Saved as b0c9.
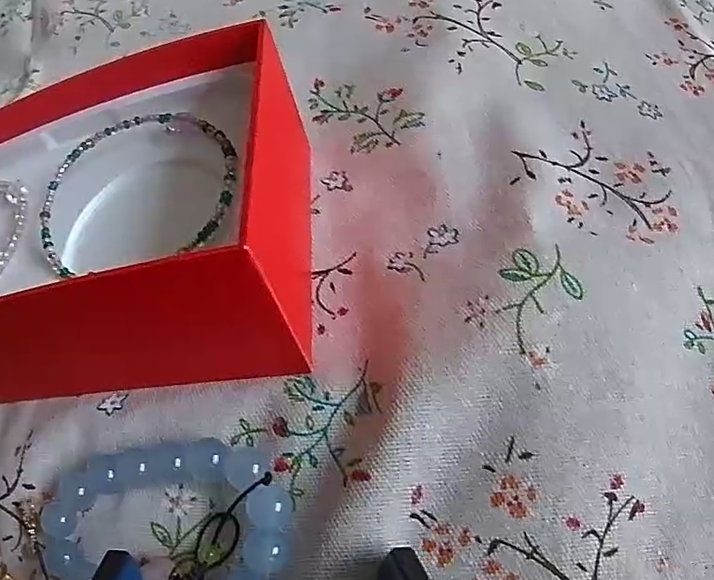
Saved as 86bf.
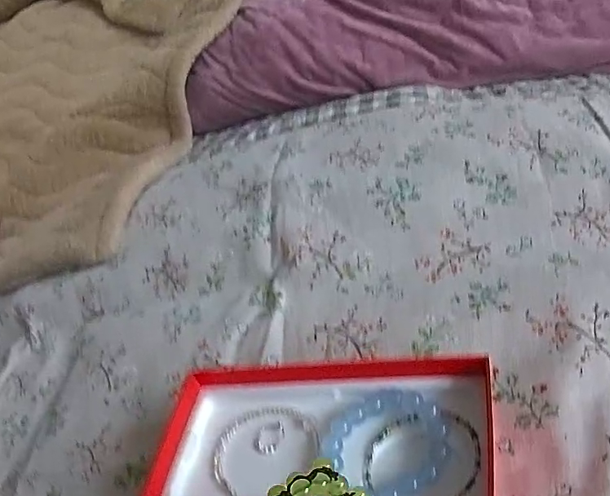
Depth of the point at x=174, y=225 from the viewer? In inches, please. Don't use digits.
twenty inches
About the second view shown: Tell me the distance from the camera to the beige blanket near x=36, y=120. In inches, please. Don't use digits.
twenty-nine inches
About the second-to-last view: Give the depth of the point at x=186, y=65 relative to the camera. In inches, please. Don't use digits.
six inches
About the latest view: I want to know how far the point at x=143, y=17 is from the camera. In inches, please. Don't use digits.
thirty inches
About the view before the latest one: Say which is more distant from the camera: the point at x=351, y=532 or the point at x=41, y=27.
the point at x=41, y=27
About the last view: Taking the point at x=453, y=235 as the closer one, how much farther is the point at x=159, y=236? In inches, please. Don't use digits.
five inches
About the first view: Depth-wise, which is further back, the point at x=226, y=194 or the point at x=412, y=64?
the point at x=412, y=64
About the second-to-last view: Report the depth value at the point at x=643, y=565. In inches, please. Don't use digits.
four inches
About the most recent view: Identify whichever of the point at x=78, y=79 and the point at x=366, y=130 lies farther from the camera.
the point at x=78, y=79
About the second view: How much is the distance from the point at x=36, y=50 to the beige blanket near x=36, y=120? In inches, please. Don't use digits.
seven inches
